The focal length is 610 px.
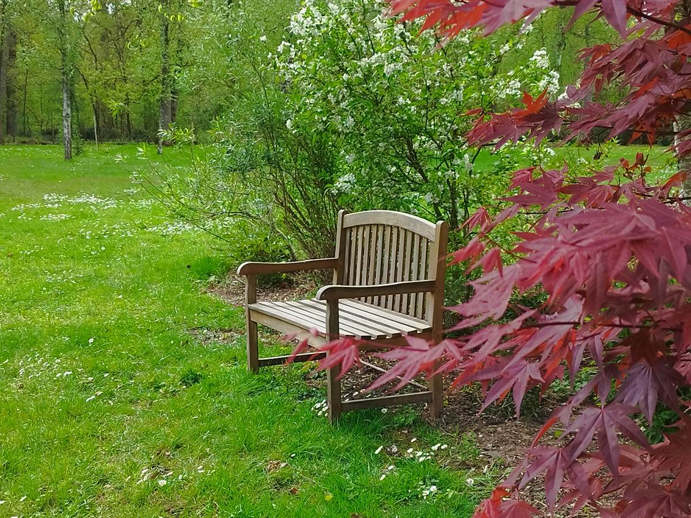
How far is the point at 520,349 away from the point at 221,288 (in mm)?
5966

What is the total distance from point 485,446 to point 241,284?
429 cm

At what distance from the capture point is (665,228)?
791mm

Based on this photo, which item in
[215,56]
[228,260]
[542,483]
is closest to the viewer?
[542,483]

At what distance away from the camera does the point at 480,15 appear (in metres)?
0.87

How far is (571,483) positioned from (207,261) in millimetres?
6596

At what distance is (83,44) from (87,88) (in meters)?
4.64

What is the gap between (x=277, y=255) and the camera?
21.7 feet

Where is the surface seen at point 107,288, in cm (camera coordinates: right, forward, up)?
(-262, 675, -32)

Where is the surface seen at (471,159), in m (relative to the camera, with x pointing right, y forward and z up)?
(0.92, 4.46, 0.72)

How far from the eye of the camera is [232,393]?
400cm

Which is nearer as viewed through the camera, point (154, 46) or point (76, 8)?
point (76, 8)

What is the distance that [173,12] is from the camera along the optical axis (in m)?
10.6

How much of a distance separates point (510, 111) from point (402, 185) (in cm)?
259

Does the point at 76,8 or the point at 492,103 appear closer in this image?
the point at 492,103

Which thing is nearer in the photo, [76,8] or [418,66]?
[418,66]

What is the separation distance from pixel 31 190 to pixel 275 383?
13977 mm

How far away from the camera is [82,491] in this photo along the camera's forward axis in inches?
116

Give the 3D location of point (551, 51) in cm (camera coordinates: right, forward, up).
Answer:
(554, 1645, 557)

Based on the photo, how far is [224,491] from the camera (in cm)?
287

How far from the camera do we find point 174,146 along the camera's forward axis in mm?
7395

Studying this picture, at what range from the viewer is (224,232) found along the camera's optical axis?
279 inches

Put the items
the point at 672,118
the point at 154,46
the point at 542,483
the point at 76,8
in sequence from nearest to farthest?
1. the point at 672,118
2. the point at 542,483
3. the point at 76,8
4. the point at 154,46
